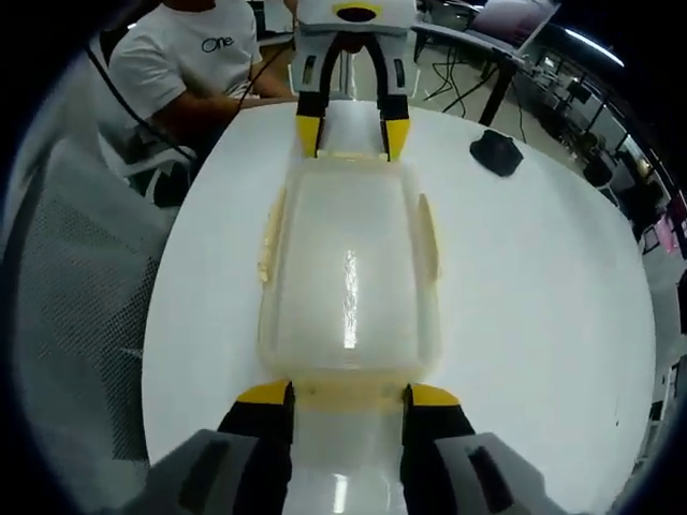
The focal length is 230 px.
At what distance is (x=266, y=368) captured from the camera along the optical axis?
12.6cm

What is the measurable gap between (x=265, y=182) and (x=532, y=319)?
26.6cm

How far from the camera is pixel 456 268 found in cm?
15.7

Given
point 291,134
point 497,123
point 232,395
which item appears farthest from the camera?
point 497,123

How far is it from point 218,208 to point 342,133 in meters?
0.154

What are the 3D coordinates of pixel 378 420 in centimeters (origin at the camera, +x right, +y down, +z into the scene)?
(2.0, 9.0, 11.6)

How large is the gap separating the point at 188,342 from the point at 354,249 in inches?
5.51

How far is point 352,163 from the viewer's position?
7.43 inches

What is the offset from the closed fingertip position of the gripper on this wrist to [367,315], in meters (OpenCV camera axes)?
(0.003, -0.028, 0.013)

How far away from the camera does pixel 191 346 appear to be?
0.128 metres

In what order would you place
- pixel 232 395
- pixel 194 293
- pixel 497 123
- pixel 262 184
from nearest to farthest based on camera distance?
pixel 232 395, pixel 194 293, pixel 262 184, pixel 497 123

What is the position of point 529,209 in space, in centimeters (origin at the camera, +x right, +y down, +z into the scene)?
(21.5, -7.4, 19.0)

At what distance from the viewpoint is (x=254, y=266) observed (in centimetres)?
15.2

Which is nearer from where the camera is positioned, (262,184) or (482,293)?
(482,293)

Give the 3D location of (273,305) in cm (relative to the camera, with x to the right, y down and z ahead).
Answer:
(-4.7, 2.1, 14.1)

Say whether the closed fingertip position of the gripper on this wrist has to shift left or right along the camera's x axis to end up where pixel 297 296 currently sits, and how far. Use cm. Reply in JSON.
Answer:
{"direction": "left", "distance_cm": 4.2}

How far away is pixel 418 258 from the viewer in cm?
15.7

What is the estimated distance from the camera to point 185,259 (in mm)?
153

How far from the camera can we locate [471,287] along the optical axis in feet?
0.496

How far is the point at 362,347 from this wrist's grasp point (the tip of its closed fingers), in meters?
0.011

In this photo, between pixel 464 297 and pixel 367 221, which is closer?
pixel 464 297

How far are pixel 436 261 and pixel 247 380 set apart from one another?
0.483 feet

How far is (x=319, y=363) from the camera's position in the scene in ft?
0.421

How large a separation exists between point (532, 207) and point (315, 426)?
30.8 cm

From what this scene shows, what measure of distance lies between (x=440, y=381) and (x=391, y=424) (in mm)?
42

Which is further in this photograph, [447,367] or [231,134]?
[231,134]

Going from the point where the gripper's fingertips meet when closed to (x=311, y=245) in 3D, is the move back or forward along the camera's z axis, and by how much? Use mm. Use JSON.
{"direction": "forward", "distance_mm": 32}
